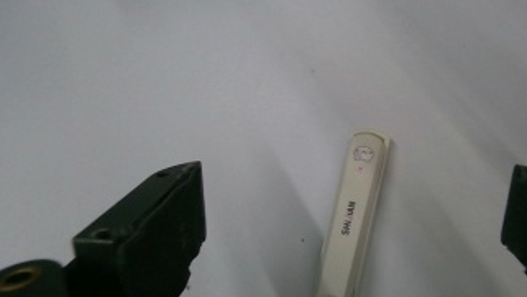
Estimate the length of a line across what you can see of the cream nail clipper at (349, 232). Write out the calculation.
True size ≈ 1.3 cm
Endpoints: (328, 228), (369, 237)
Size in pixels = sqrt((369 - 328)^2 + (237 - 228)^2) = 42 px
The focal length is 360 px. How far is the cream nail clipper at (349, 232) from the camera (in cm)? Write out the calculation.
Distance from the camera = focal length * true size / size in pixels = 360 * 1.3 / 42 = 11.1 cm
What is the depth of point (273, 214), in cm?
13.1
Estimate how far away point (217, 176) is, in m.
0.140
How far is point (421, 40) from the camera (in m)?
0.155
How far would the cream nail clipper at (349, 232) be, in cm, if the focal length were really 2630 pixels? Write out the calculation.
Distance from the camera = focal length * true size / size in pixels = 2630 * 1.3 / 42 = 81.4 cm
